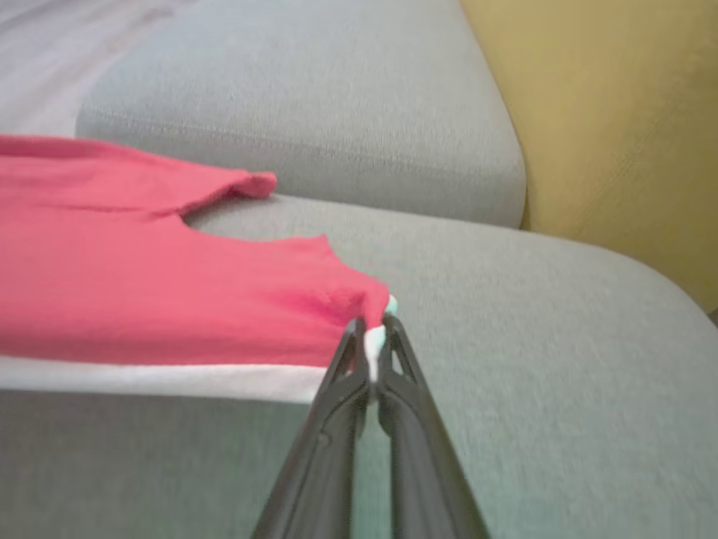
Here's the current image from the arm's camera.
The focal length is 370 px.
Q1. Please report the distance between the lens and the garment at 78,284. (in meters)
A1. 0.18 m

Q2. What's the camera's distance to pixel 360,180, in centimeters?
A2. 43 cm

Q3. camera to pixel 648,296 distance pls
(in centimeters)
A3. 29 cm

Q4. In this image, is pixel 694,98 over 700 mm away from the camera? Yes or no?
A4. No

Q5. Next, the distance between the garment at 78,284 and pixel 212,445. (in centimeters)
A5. 10 cm

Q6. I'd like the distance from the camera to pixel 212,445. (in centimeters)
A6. 15 cm

